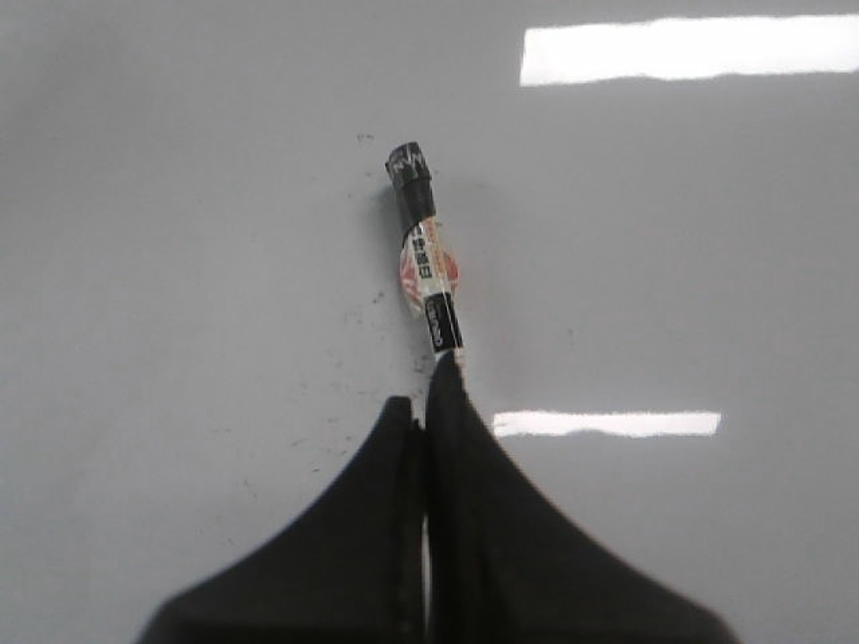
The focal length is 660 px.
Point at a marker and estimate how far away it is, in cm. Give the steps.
Location: (427, 267)
Endpoints: (400, 257), (446, 251)
Span in the image = sqrt((446 - 400)^2 + (257 - 251)^2) = 46 px
Actual span ≈ 2.4 cm
Depth = focal length * actual span / span in the image = 660 * 2.4 / 46 = 34.4 cm
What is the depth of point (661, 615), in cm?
6.0
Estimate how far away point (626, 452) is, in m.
0.327
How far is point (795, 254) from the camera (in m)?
0.347
